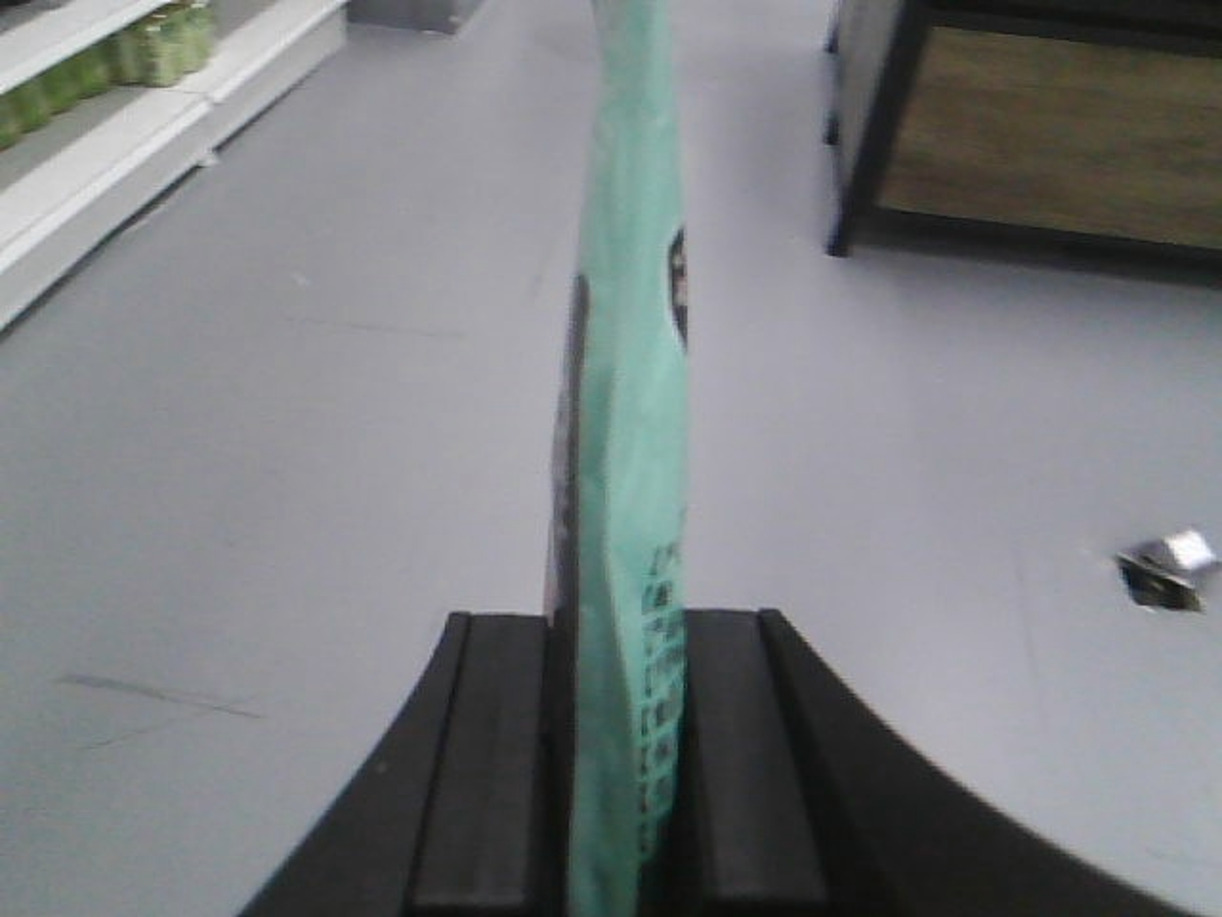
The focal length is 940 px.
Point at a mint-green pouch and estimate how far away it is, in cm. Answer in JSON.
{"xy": [621, 444], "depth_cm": 10.4}
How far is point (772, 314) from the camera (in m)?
1.94
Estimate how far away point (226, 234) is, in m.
2.02
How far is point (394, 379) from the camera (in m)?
1.69
